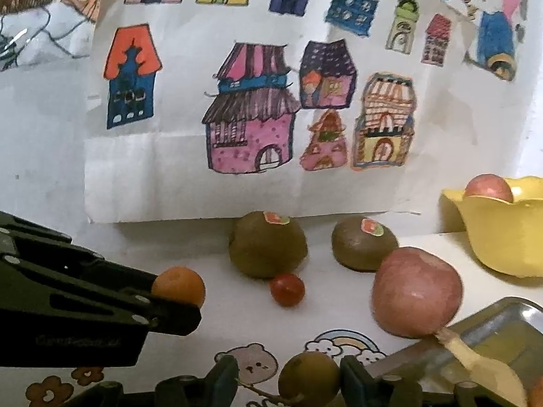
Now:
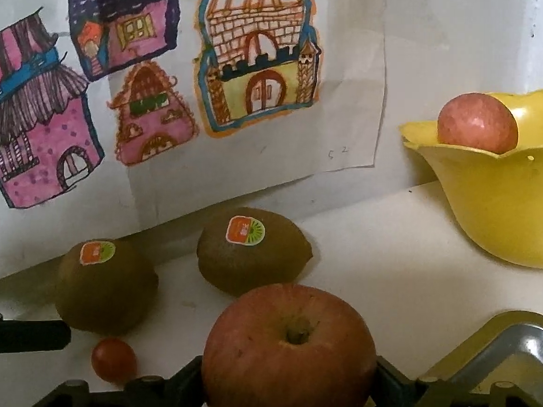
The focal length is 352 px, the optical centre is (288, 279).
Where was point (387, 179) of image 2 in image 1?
[426, 225]
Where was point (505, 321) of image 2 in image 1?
[507, 301]
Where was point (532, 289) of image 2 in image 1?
[521, 294]
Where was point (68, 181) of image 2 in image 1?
[262, 165]
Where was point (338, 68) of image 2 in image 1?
[419, 145]
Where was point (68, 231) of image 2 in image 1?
[247, 201]
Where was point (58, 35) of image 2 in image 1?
[290, 69]
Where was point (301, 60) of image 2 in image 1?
[403, 136]
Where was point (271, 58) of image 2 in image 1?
[390, 131]
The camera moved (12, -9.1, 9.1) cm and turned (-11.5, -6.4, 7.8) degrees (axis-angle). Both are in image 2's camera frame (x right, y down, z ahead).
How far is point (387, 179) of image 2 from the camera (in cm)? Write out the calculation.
Match in image 1: (426, 225)
Lens distortion: too large to triangulate
Depth ≈ 28.8 cm
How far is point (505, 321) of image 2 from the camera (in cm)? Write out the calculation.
Match in image 1: (507, 301)
Lens distortion: too large to triangulate
Depth ≈ 17.1 cm
